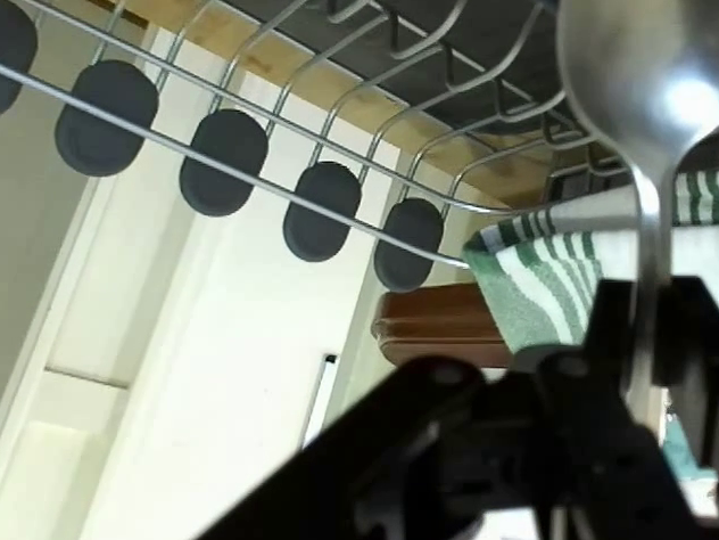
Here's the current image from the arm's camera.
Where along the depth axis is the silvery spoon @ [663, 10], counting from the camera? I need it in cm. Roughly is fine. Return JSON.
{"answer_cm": 14}

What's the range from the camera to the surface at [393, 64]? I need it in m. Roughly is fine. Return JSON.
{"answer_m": 0.43}

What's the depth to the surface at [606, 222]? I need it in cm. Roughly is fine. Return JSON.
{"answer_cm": 38}

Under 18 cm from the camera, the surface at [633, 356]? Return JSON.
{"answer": true}

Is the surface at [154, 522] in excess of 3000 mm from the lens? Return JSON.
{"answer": false}

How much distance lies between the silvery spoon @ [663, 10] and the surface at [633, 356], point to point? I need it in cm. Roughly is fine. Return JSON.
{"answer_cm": 6}

